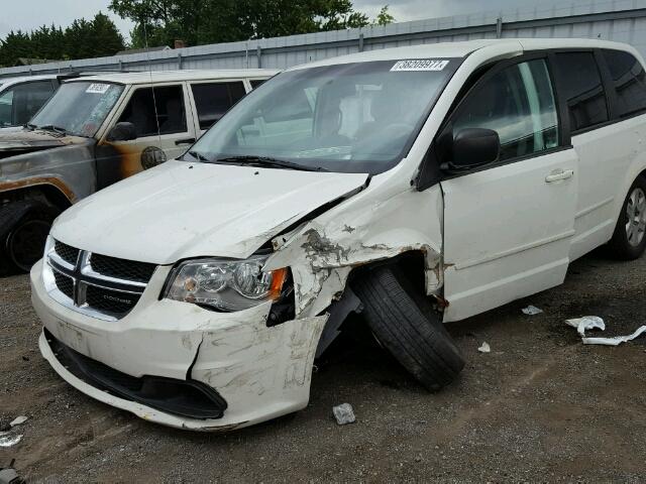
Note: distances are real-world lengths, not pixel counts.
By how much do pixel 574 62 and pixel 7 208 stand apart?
480 cm

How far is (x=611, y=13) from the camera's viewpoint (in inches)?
340

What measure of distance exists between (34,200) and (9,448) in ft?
10.7

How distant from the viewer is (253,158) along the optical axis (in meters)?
3.68

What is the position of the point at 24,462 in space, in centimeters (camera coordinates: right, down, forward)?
(-132, 98, 278)

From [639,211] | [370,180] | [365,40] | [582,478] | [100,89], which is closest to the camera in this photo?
[582,478]

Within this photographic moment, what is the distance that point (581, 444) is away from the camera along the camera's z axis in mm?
2820

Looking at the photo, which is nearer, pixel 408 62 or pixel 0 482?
pixel 0 482

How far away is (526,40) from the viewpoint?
13.5ft

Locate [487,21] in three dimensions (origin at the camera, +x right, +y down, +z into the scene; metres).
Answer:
(2.58, -3.47, 9.85)

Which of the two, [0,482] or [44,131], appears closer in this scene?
[0,482]

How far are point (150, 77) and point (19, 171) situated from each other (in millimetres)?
1681

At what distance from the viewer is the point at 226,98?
6.92 metres

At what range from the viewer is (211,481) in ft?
8.52

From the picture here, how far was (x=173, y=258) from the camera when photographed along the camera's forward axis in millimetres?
2686

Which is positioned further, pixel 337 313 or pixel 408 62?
pixel 408 62

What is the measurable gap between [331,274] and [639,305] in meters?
2.74

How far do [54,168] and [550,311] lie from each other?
14.4 feet

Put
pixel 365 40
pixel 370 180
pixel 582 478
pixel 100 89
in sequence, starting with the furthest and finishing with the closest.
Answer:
pixel 365 40 → pixel 100 89 → pixel 370 180 → pixel 582 478

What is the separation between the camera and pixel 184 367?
2.61 meters

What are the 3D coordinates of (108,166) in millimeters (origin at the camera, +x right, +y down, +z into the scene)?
(-2063, -723, 6027)

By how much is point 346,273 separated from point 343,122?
1.13 m

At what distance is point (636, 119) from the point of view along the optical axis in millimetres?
5004
